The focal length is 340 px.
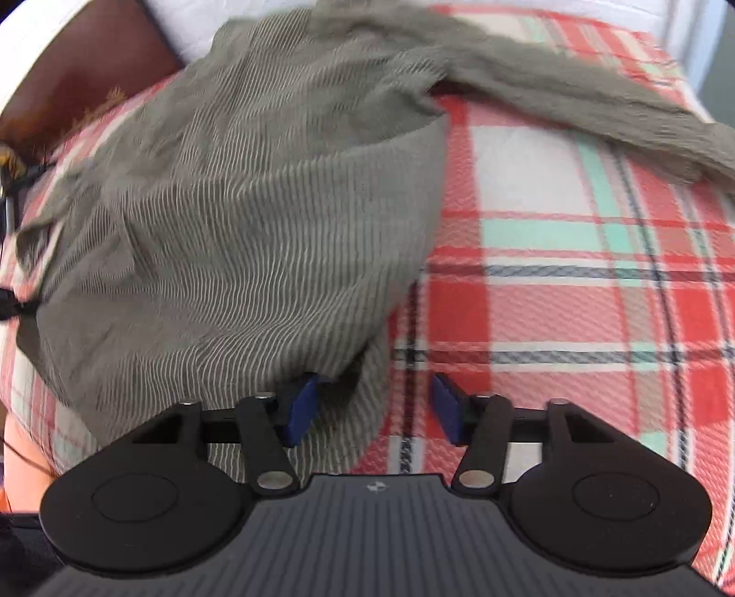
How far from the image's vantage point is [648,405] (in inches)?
4.63

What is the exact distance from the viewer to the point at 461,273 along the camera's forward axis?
0.543 ft

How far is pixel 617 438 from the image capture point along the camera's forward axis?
62 millimetres

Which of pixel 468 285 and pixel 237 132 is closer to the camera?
pixel 468 285

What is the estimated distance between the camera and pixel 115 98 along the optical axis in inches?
17.21

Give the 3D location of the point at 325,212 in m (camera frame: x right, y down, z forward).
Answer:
(-0.021, -0.047, 0.169)

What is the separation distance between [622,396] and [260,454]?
153mm

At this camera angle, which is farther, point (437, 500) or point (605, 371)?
point (605, 371)

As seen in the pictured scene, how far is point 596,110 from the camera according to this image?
17.4cm

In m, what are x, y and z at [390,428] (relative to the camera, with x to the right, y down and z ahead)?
(0.010, 0.056, 0.147)

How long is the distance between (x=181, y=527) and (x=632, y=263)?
8.10 inches

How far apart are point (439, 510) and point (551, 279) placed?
0.137 metres

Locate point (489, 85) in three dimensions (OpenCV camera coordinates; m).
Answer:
(0.088, -0.158, 0.199)

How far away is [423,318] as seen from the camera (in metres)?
0.163

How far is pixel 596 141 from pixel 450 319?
0.164 m

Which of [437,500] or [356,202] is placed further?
[356,202]

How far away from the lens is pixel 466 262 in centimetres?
16.7

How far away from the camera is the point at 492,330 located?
0.498ft

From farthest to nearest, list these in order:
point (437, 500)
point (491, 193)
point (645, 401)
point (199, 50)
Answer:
point (199, 50) → point (491, 193) → point (645, 401) → point (437, 500)

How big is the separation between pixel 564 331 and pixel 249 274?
6.34 inches

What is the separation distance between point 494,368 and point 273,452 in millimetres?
110

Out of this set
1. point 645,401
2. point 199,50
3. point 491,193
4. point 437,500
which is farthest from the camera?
point 199,50

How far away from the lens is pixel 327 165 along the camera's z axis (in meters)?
0.164
